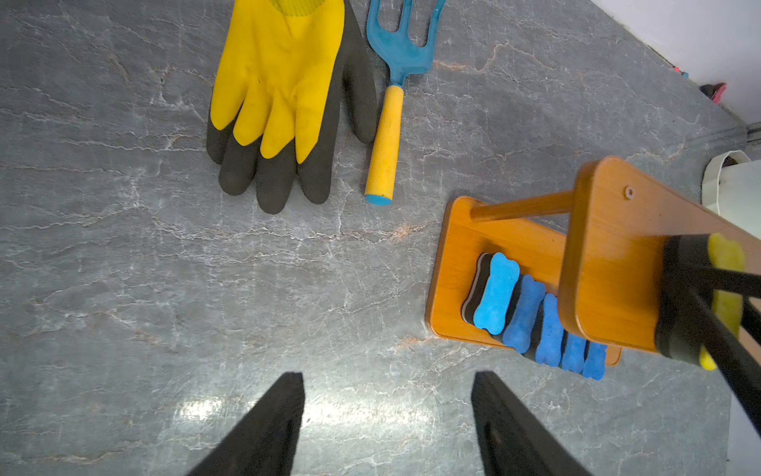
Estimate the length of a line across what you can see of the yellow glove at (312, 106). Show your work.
True size: about 12.6 cm
Edge pixels: (210, 106), (376, 106)
Size in pixels = 376 - 210 = 166 px
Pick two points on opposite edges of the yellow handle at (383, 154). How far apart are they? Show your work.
True size: about 10.4 cm
Edge pixels: (377, 204), (393, 85)
Size in pixels = sqrt((393 - 377)^2 + (204 - 85)^2) = 120 px
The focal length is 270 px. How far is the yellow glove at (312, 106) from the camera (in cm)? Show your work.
Distance from the camera = focal length * true size / size in pixels = 270 * 12.6 / 166 = 20.5 cm
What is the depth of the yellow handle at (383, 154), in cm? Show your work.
Distance from the camera = focal length * true size / size in pixels = 270 * 10.4 / 120 = 23.4 cm
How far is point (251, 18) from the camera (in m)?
0.198
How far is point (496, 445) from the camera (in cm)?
7.4
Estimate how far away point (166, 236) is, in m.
0.195
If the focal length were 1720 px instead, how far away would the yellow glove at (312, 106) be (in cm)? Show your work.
Distance from the camera = focal length * true size / size in pixels = 1720 * 12.6 / 166 = 130.6 cm
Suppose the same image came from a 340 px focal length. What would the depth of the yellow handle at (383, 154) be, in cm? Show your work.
Distance from the camera = focal length * true size / size in pixels = 340 * 10.4 / 120 = 29.5 cm
